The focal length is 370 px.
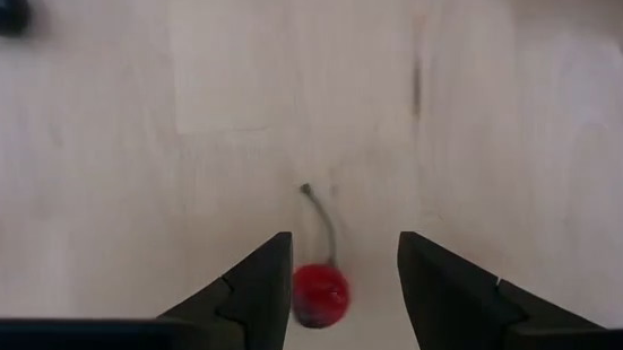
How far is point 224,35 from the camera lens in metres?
0.152

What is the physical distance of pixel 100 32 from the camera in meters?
0.149

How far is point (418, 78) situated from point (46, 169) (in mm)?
158

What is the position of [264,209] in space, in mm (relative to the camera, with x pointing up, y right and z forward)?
(-14, -19, 149)

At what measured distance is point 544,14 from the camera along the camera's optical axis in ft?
0.520

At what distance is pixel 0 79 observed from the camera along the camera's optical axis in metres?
0.146

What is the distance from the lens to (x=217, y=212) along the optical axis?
148 millimetres

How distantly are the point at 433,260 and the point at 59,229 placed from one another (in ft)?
0.473

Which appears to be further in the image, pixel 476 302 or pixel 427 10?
pixel 427 10

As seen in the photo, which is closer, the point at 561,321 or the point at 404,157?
the point at 561,321

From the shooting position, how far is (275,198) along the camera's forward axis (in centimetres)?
14.9

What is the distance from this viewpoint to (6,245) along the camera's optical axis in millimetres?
143

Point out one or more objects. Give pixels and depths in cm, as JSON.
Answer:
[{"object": "red cherry", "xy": [319, 295], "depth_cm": 12.6}]

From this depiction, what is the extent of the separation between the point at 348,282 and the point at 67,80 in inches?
5.61

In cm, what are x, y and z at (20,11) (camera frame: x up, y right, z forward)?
(6.2, -11.1, 13.8)

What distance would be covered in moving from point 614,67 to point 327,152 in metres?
0.129

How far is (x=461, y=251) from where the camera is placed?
0.499 ft
